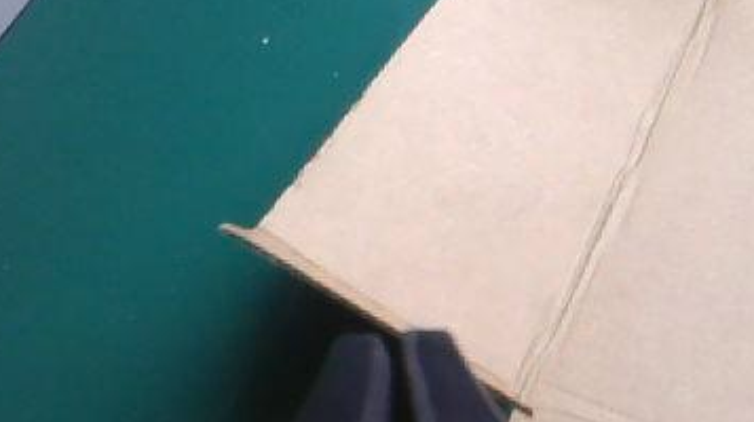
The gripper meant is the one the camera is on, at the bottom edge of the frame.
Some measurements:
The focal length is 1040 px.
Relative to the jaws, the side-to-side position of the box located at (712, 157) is 9.8 cm to the right.
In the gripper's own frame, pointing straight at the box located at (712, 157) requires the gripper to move down.
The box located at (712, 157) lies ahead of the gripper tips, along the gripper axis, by 18.6 cm.
